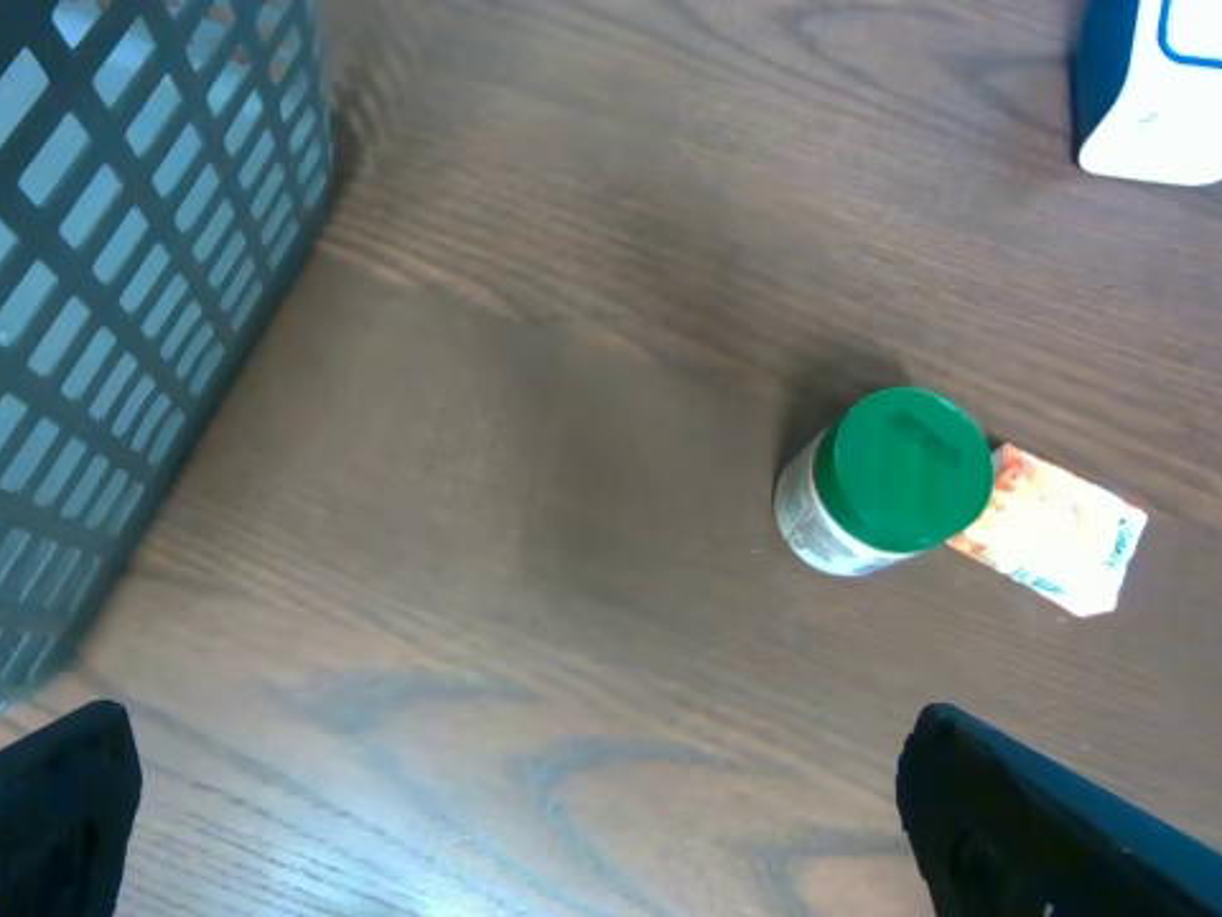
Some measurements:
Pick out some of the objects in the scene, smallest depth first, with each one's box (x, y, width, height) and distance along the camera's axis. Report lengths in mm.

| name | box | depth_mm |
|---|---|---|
| green lid jar | [774, 387, 219, 189] | 332 |
| small orange white packet | [950, 443, 198, 173] | 379 |

